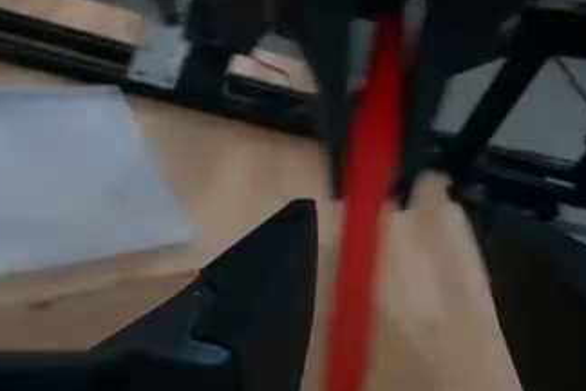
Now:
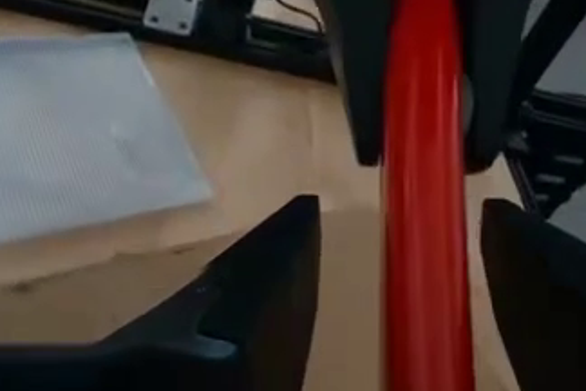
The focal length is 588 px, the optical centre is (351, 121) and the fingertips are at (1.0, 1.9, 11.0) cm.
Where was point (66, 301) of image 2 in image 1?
[58, 324]
